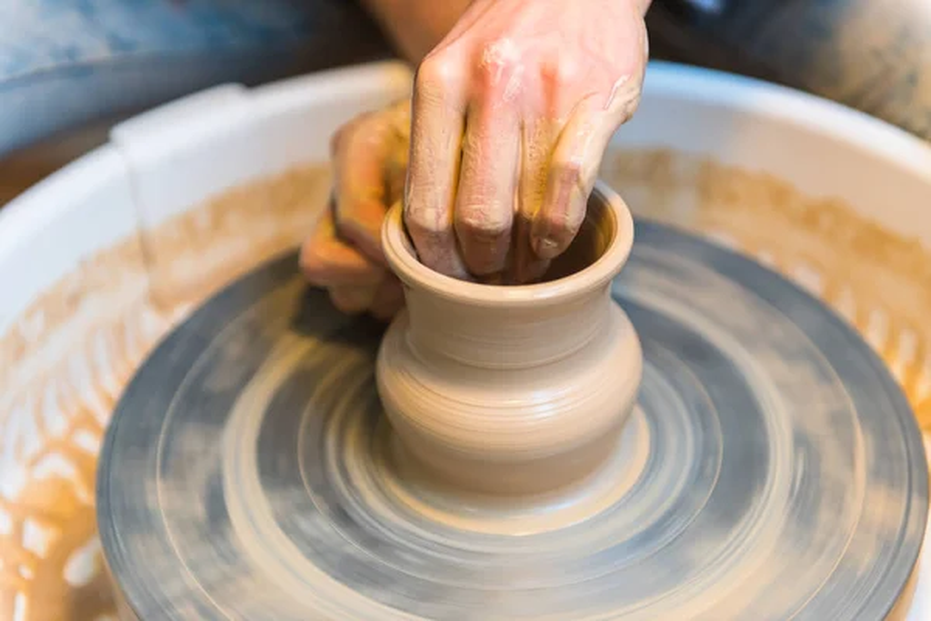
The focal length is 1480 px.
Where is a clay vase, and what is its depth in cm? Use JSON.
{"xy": [514, 364], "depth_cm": 51.7}
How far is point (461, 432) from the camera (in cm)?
52.3
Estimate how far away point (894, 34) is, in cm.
72.9
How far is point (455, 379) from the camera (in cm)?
52.7
